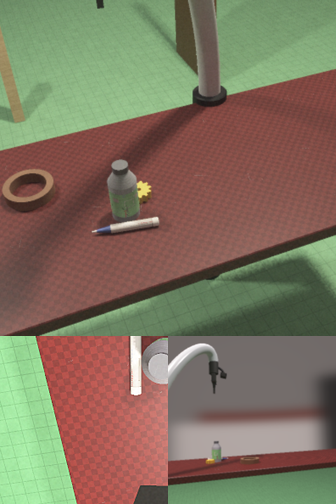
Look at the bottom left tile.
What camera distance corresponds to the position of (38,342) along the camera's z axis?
0.54m

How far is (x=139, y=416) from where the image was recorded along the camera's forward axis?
52.4cm

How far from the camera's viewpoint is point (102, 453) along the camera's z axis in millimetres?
559

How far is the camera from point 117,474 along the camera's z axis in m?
0.56

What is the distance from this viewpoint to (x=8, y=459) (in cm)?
144.0
